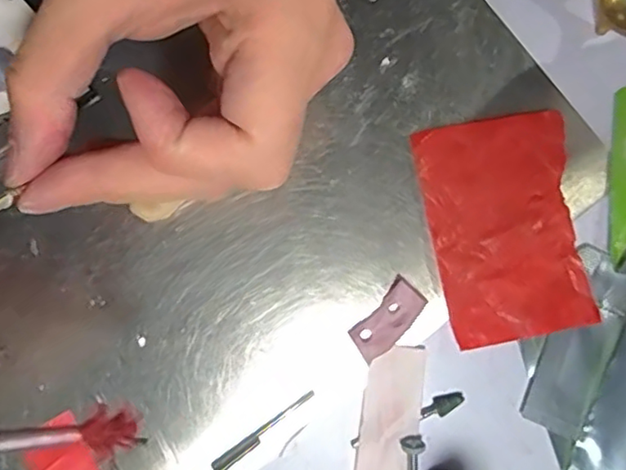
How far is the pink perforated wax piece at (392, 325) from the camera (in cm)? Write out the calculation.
Opposite edges: (416, 288), (359, 352)
Real size ≈ 3.2 cm
Size in pixels = √((416 − 359)² + (352 − 288)²) = 86 px
Focal length ≈ 590 px
Depth = focal length × real size / size in pixels = 590 × 3.2 / 86 = 22.0 cm
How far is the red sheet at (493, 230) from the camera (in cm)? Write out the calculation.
Opposite edges: (484, 118), (528, 338)
Real size ≈ 8.5 cm
Size in pixels = √((528 − 484)² + (338 − 118)²) = 224 px
Depth = focal length × real size / size in pixels = 590 × 8.5 / 224 = 22.4 cm
